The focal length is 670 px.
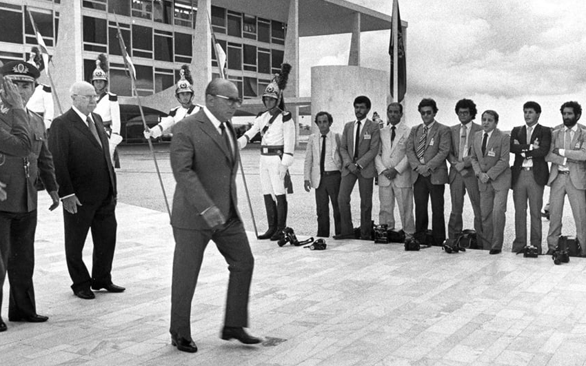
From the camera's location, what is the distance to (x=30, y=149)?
14.2 feet

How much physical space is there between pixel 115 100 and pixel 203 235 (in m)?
7.22

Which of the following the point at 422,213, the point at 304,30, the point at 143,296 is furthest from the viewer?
the point at 304,30

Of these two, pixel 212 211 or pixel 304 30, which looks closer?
pixel 212 211

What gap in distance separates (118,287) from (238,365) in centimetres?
254

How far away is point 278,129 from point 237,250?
4750 mm

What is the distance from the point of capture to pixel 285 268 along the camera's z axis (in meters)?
7.49

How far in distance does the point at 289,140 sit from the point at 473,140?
248cm

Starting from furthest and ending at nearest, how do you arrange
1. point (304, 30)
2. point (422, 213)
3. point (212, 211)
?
point (304, 30)
point (422, 213)
point (212, 211)

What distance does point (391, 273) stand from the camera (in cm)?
719

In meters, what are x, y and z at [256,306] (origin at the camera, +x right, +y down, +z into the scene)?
(-0.32, 1.07, 5.89)

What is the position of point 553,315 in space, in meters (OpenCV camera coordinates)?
(2.13, 1.08, 5.46)

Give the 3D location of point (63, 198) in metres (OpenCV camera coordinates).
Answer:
(-1.98, 0.14, 5.92)

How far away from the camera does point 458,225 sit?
28.1 ft

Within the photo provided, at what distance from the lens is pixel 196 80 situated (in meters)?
34.4

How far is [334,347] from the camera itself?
4.69 meters

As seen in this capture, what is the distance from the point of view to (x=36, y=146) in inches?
207

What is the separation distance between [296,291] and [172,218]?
2086mm

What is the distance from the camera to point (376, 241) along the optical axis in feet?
30.1

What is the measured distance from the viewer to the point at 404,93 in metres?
12.2

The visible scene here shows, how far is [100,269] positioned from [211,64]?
2994 centimetres

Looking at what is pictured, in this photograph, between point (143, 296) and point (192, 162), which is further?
point (143, 296)

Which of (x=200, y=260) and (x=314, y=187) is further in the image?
(x=314, y=187)
